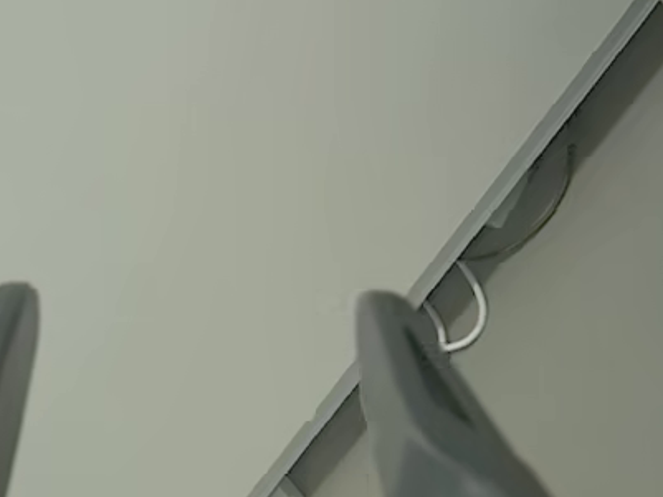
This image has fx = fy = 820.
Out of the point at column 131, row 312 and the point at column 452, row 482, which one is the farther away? It would be the point at column 131, row 312.
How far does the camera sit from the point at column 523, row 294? That's 80.2 cm.
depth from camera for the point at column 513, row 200 85.9 cm, roughly.
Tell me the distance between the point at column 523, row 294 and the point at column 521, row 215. Close to 9.1 cm.
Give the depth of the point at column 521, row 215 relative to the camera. Somewhere near 84.9 cm.
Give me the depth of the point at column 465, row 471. Depth: 7.8 cm.
